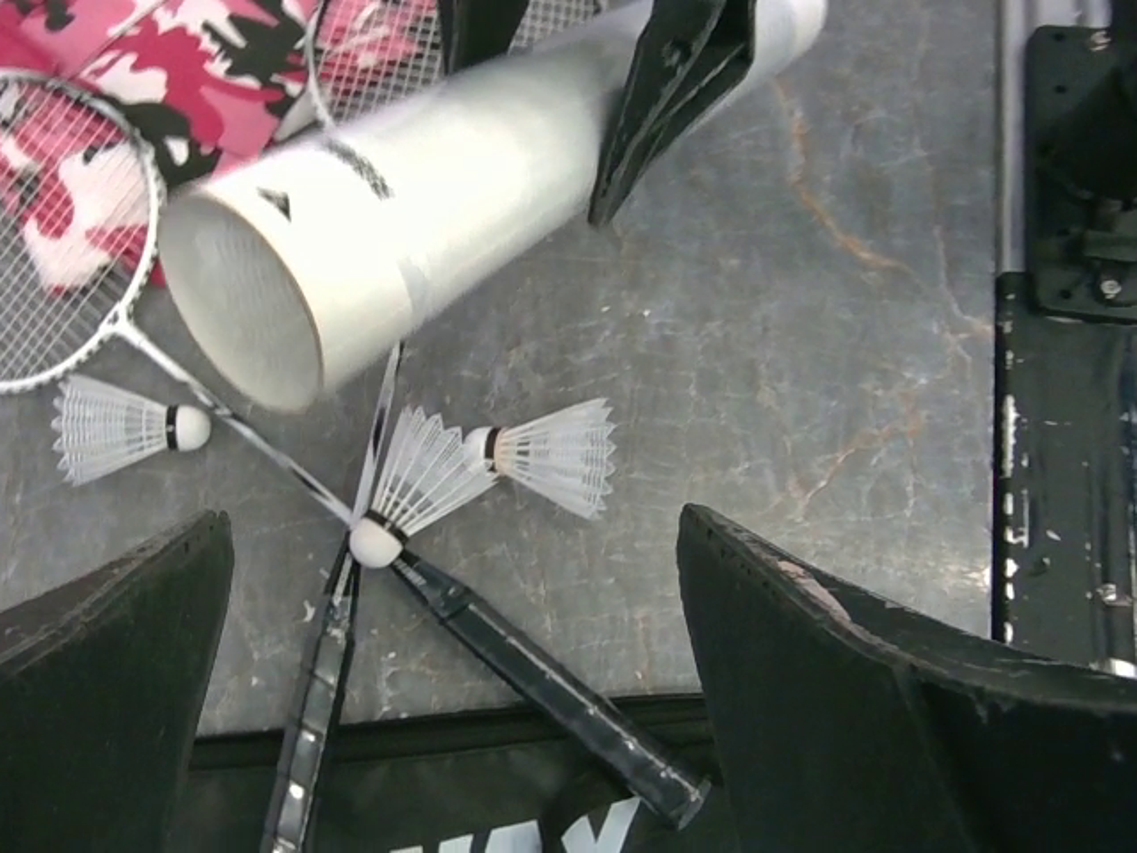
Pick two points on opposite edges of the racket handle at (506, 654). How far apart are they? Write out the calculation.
Physical span ≈ 18.3 cm
Edge pixels: (395, 564), (699, 810)
Apparent span = √((699 - 395)² + (810 - 564)²) = 391 px
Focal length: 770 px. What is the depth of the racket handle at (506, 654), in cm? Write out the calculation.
Distance = focal length · physical span / apparent span = 770 · 18.3 / 391 = 36.0 cm
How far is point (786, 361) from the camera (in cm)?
44.0
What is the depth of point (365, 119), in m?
0.224
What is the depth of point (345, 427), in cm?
45.6
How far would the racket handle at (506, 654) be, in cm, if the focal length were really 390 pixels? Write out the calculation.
Distance = focal length · physical span / apparent span = 390 · 18.3 / 391 = 18.3 cm
